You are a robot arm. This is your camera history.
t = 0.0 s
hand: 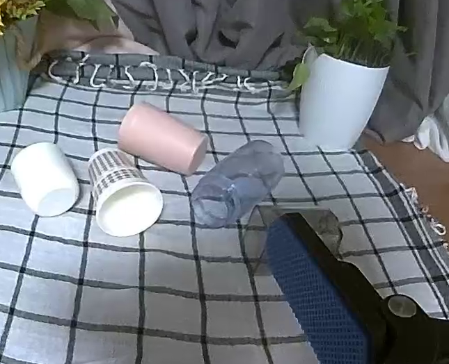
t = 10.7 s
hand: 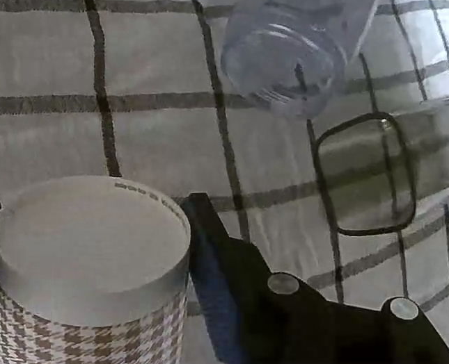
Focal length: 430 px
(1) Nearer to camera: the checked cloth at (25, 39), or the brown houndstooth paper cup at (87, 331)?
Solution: The brown houndstooth paper cup is nearer the lens.
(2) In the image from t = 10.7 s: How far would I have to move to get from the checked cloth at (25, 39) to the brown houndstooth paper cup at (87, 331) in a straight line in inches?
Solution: Looks like 5.7in.
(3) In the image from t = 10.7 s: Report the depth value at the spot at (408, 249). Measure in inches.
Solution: I'd say 10.6in.
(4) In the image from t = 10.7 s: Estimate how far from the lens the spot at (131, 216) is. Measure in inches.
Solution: Approximately 4.2in.
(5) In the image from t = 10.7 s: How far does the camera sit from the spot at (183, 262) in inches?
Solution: That's 3.9in.
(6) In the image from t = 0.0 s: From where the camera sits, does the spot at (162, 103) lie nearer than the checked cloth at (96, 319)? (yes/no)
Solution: No.
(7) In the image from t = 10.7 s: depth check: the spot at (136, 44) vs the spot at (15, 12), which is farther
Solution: The spot at (136, 44).
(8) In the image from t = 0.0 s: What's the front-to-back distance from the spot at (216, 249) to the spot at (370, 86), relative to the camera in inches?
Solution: Approximately 5.5in.
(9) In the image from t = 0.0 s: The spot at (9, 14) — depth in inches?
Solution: The spot at (9, 14) sits about 17.6in away.
